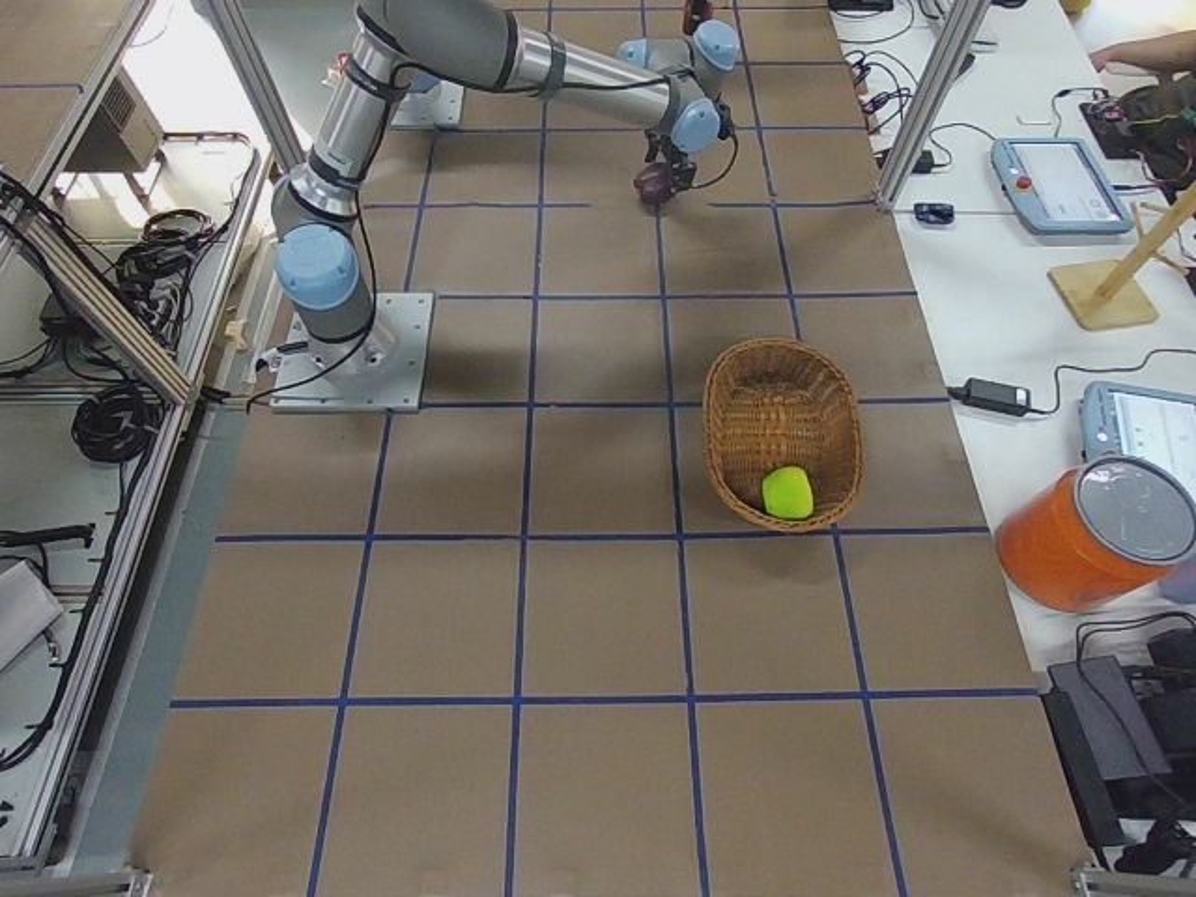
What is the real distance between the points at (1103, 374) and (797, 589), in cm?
78.9
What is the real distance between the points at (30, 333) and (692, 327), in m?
2.051
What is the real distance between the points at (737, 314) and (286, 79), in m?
2.673
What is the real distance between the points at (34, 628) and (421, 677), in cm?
125.9
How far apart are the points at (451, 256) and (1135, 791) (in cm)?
135.1
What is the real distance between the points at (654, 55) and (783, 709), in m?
0.989
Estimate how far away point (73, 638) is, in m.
1.633
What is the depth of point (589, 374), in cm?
121.3
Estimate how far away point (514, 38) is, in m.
0.841
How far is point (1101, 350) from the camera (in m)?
1.321
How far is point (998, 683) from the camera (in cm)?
95.1
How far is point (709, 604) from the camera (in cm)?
100.9
